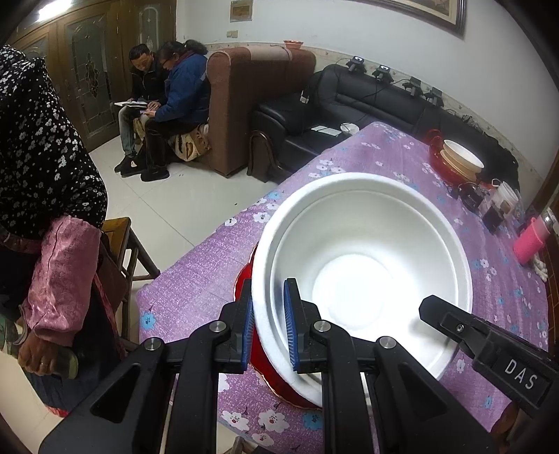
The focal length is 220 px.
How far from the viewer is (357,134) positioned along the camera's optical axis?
514 mm

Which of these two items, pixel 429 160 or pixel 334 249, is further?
pixel 429 160

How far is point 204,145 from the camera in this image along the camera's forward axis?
4.491ft

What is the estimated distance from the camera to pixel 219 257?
23.3 centimetres

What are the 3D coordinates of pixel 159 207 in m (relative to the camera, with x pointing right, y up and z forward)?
(-0.728, 0.145, 1.298)

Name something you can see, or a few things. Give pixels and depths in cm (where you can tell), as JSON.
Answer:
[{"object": "large white bowl", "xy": [367, 258], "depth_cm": 15.6}, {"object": "pink bottle", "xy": [530, 237]}, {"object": "wooden chair", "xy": [118, 237], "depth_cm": 54.7}]

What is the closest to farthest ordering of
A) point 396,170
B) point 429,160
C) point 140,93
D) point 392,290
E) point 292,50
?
point 392,290
point 396,170
point 429,160
point 292,50
point 140,93

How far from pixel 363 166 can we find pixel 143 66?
5.704 feet

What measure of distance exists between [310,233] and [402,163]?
1.508 feet

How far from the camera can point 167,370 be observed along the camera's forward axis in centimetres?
6.1

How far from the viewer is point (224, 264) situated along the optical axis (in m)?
0.228

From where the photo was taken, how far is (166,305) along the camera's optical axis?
0.190 m

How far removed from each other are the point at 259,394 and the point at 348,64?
1.852 meters

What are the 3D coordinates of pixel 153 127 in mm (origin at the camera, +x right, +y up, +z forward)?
(-827, 723, 1262)

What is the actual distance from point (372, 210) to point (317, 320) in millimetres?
99

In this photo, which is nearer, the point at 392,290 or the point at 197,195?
the point at 392,290

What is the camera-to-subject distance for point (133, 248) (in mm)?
656

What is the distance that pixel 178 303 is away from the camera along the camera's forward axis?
193 mm
